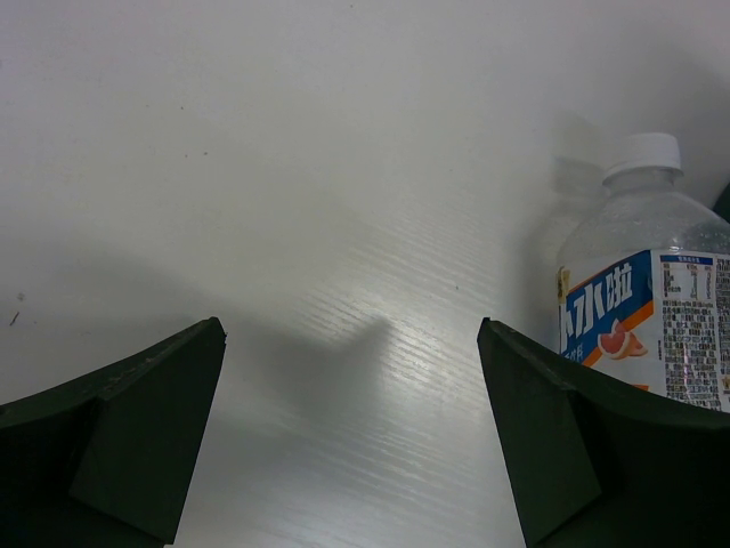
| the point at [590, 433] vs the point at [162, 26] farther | point at [162, 26] |
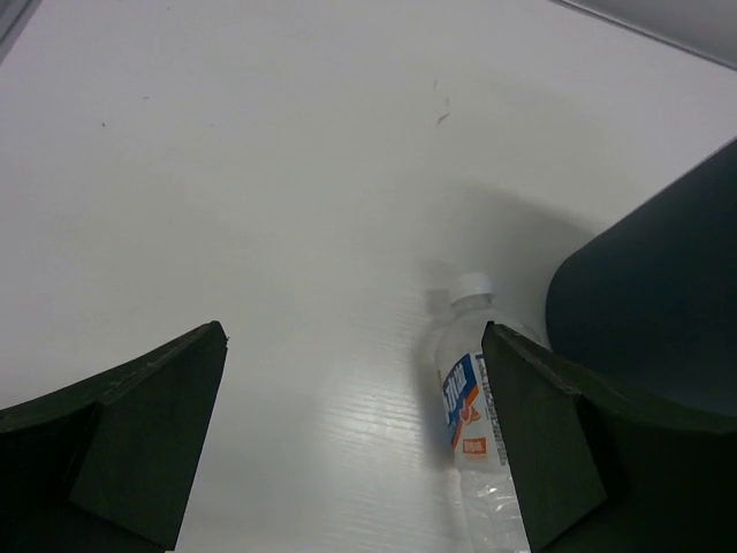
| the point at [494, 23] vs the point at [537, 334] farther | point at [494, 23] |
